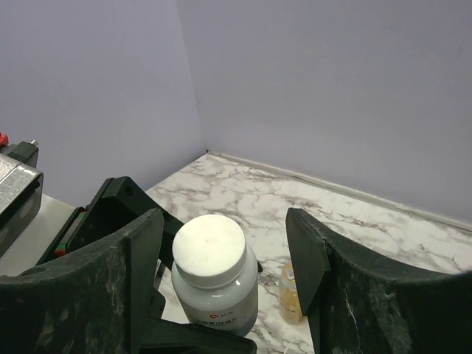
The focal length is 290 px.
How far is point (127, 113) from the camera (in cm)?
74.6
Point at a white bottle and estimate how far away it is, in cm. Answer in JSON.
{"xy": [215, 265], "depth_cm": 14.4}
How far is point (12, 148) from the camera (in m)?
0.15
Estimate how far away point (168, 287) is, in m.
0.52
